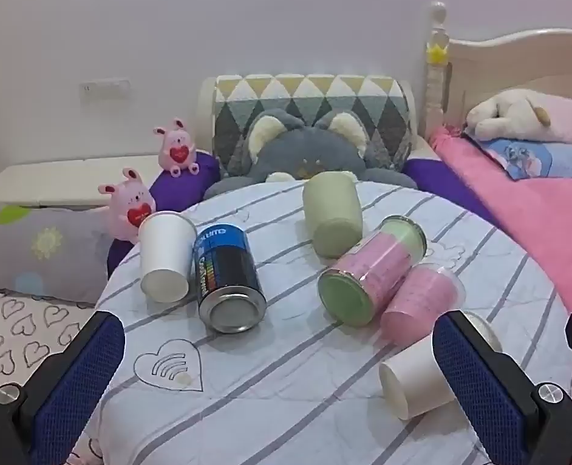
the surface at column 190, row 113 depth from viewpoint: 137.2 centimetres
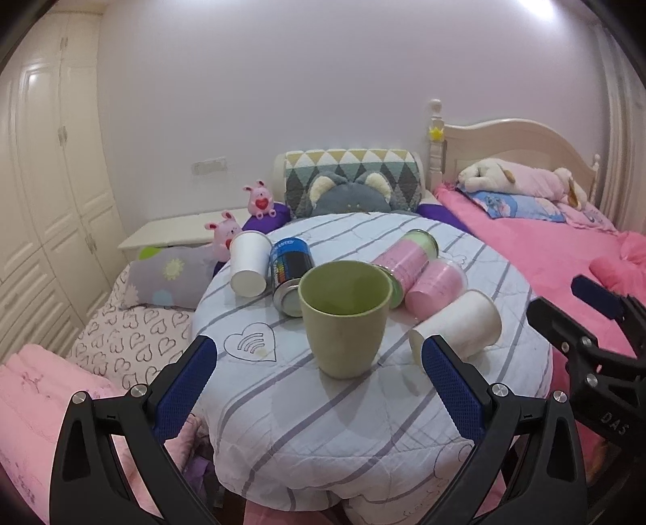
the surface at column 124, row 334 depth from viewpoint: 83.4 centimetres
